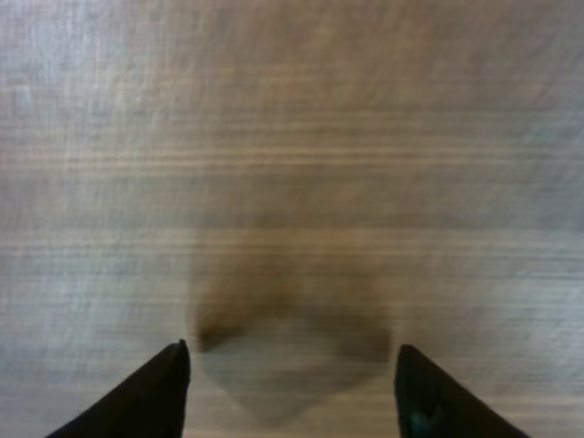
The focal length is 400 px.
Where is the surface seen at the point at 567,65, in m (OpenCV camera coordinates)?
(0.052, -0.029, 0.073)

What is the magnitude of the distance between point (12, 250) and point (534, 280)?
12.3cm

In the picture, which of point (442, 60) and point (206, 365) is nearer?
point (442, 60)

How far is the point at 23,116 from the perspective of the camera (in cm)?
8.1

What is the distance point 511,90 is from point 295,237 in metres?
0.053

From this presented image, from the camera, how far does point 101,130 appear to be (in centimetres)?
8.2

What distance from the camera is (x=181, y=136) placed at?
81 millimetres

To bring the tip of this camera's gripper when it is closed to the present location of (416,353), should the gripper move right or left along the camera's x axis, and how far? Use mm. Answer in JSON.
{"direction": "right", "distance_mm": 27}

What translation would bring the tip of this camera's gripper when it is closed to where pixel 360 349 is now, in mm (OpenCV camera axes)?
(18, -1, 5)

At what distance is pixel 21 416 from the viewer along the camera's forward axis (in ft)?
0.379

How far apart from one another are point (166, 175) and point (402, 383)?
0.227ft

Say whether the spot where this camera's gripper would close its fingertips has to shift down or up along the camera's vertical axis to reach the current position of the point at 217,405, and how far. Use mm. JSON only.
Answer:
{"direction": "down", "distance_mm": 18}

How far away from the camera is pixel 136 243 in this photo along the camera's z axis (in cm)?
9.1

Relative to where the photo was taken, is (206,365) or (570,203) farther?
(206,365)

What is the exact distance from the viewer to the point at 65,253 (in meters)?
0.093

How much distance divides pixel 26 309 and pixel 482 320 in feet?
0.376

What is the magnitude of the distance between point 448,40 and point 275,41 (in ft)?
0.105

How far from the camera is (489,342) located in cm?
9.8

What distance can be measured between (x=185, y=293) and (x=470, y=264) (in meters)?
0.067

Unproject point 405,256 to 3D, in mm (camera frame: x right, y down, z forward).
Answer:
(26, 8, 90)

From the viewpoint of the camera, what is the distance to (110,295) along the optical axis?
97mm

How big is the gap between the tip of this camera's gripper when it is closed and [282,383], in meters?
0.015

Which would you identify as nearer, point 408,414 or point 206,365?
point 408,414

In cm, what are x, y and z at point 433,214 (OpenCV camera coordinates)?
(3.1, -0.1, 8.6)

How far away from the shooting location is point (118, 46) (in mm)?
75
